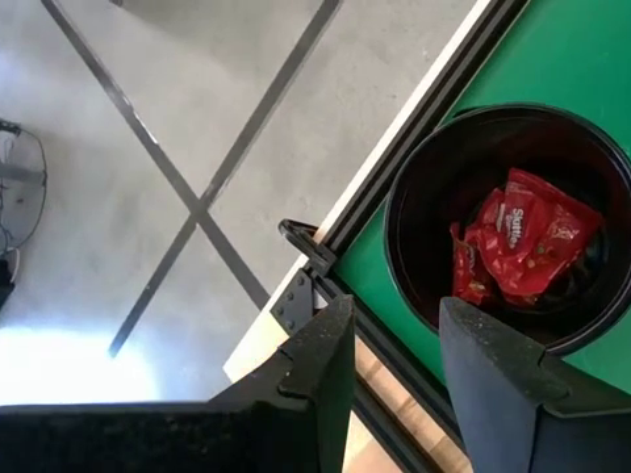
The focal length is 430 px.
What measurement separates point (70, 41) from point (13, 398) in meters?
2.172

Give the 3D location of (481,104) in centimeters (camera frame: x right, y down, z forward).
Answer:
(14.6, -11.6, 36.1)

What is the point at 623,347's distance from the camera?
0.279 meters

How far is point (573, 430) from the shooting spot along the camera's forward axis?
47 mm

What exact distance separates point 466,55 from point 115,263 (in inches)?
86.15

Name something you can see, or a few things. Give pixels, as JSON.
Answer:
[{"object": "black bowl", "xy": [619, 197]}]

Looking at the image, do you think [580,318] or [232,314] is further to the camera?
[232,314]

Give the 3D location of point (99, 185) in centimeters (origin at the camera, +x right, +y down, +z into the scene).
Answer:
(-114.2, -26.9, 238.8)

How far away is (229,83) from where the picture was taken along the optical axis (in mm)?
1842

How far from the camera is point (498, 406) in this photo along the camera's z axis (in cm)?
6.7

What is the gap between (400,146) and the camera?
391 mm

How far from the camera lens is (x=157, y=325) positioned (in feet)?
6.438

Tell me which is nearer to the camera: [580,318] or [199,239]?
[580,318]

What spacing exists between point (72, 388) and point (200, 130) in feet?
4.999

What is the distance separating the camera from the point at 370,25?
143.3 centimetres

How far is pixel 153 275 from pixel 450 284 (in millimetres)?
1915

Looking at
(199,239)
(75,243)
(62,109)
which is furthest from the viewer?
(62,109)

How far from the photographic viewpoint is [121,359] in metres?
2.103
